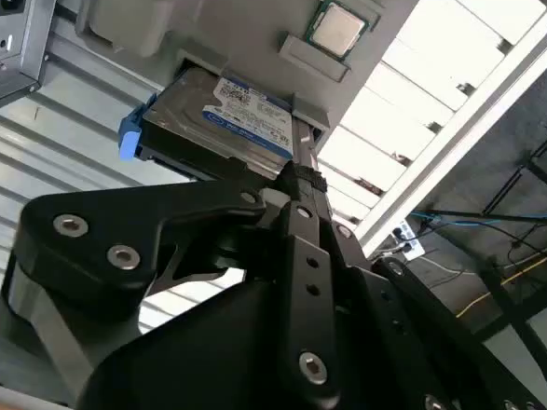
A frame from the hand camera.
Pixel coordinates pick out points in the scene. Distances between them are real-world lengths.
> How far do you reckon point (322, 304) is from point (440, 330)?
Around 1.5 inches.
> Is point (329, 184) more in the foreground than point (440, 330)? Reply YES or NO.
NO.
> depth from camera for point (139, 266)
Around 2.9 inches.
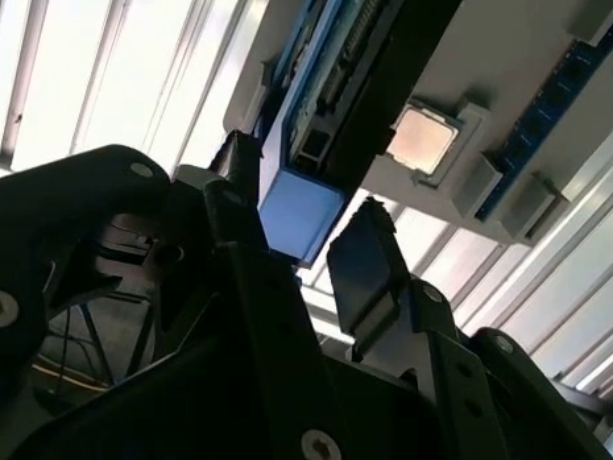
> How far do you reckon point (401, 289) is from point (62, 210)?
Around 3.0 inches.
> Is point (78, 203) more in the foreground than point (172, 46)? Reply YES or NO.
YES.
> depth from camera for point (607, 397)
Around 17.5 inches.
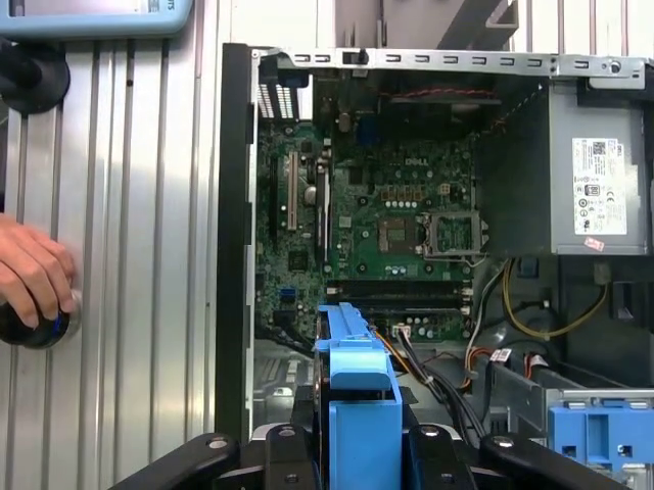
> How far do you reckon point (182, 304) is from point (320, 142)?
Around 9.6 inches.
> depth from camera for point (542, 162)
Around 13.0 inches.
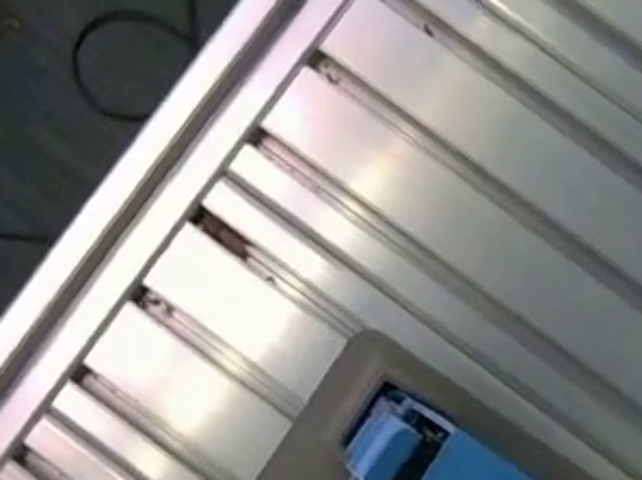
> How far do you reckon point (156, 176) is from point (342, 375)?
Around 4.5 inches.
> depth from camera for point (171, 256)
Around 13.9 inches.
